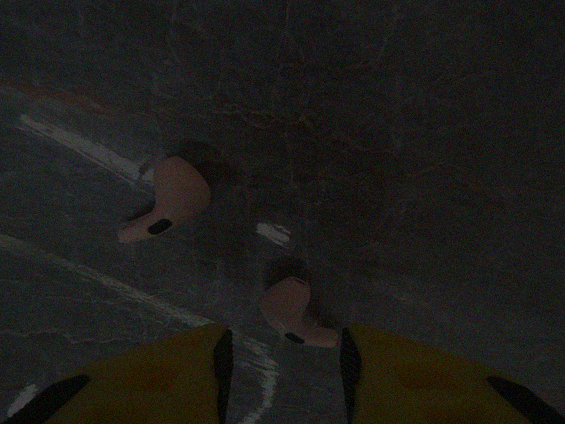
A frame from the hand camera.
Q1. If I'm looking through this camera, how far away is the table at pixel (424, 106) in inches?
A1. 3.4

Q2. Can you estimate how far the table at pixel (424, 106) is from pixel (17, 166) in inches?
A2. 4.3

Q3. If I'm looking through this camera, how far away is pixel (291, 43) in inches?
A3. 3.2

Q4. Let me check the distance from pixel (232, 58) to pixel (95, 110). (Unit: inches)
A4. 1.5

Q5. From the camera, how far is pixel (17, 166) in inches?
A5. 3.7

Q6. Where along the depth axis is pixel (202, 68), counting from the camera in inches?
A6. 3.3

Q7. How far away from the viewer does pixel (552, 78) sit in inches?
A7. 3.3

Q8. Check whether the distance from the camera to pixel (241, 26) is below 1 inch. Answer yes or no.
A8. no

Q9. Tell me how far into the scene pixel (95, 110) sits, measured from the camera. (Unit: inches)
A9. 3.4

